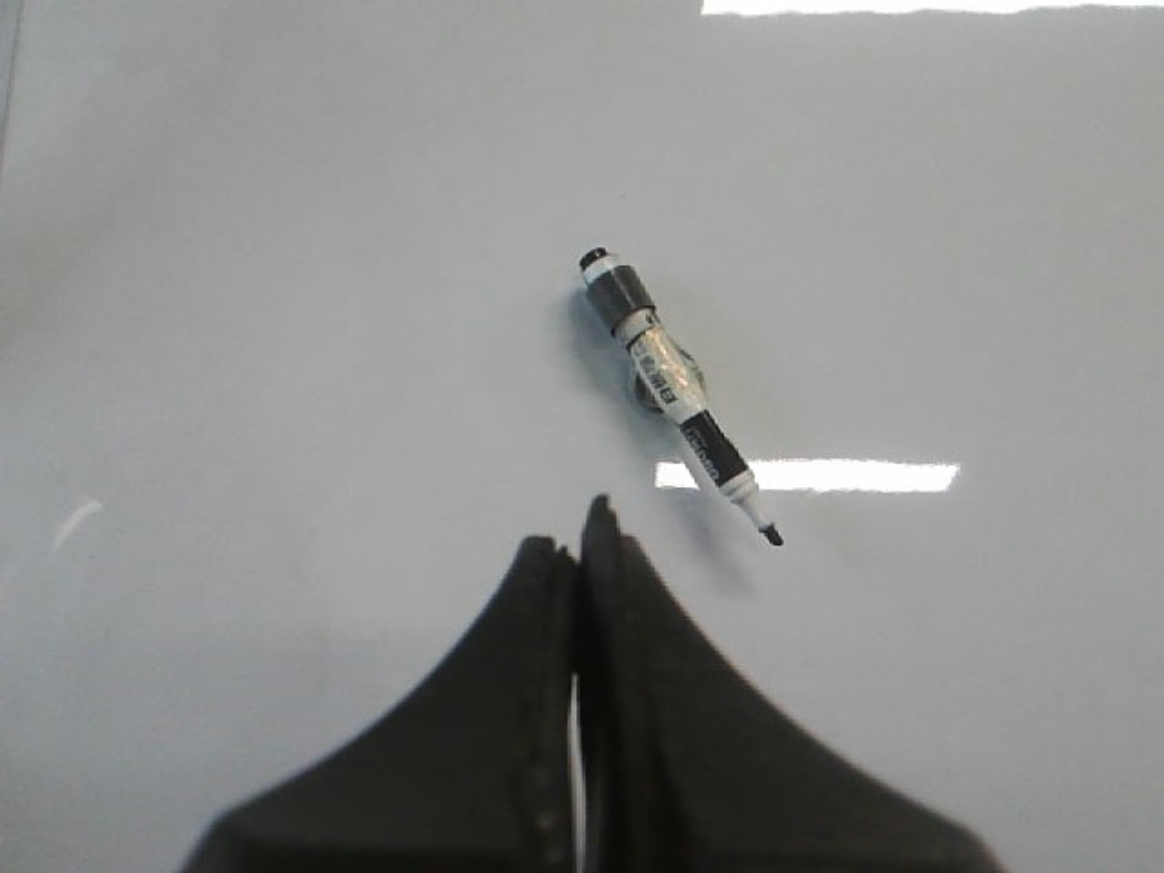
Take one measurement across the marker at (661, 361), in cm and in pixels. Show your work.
Actual span ≈ 13.8 cm
Endpoints: (589, 252), (782, 543)
Apparent span = √((782 - 589)² + (543 - 252)²) = 349 px
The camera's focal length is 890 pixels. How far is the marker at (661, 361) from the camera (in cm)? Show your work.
Distance from the camera = focal length · actual span / apparent span = 890 · 13.8 / 349 = 35.2 cm
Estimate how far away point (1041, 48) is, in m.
0.39
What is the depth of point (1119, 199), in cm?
38.3
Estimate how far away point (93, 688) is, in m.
0.35
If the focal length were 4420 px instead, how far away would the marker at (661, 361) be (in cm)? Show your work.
Distance from the camera = focal length · actual span / apparent span = 4420 · 13.8 / 349 = 174.8 cm
